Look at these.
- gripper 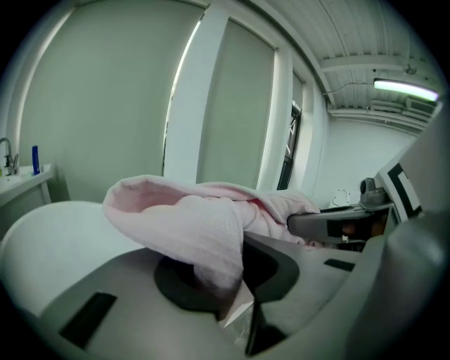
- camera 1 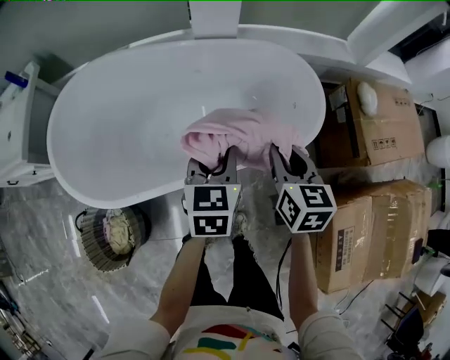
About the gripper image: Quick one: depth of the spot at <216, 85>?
Roughly 70.1 cm

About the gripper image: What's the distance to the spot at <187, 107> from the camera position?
Roughly 53.9 cm

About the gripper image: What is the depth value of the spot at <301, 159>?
Roughly 150.7 cm

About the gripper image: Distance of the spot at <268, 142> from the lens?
Roughly 110.2 cm

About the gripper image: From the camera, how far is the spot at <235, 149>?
Roughly 95.9 cm

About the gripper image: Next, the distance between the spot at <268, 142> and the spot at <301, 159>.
Roughly 88.7 cm

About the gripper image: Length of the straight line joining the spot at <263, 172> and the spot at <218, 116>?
Roughly 76.2 cm

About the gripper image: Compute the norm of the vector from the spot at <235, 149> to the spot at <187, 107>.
Roughly 54.8 cm

